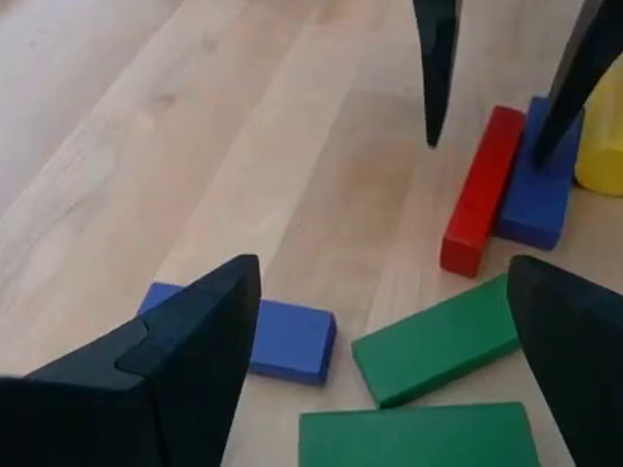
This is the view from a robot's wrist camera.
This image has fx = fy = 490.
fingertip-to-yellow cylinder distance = 14.3 cm
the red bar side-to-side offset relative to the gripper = 5.0 cm right
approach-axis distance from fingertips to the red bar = 9.2 cm
